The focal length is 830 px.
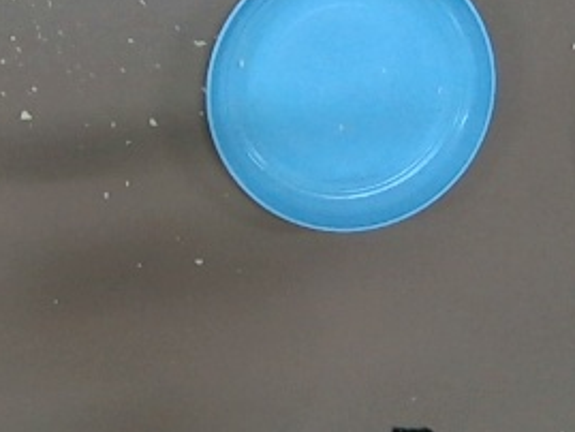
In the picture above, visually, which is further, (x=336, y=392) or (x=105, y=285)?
(x=336, y=392)

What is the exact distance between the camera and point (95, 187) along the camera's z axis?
0.586 metres

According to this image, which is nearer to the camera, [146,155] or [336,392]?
[146,155]

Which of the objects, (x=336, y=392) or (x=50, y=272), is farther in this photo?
(x=336, y=392)

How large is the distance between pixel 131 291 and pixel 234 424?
137mm

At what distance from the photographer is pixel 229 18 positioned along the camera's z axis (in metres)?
0.543

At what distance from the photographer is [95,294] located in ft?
2.009

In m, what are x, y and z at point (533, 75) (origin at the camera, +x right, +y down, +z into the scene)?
(0.175, -0.101, 0.607)

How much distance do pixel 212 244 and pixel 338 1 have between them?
19.7 centimetres

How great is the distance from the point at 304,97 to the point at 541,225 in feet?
0.683

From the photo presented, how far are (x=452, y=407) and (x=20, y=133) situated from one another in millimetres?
395

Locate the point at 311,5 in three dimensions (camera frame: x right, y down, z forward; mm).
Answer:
(16, -144, 562)

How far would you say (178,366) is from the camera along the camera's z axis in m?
0.640

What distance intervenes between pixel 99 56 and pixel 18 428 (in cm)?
29.6

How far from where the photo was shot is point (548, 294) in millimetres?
664

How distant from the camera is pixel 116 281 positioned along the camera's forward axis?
0.612m

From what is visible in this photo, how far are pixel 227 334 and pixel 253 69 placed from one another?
20.3cm

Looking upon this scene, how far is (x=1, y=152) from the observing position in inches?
22.38

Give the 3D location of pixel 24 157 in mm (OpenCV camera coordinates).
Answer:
(-187, -41, 572)

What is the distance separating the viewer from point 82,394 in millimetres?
637

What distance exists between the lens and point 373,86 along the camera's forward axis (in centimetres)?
58.8
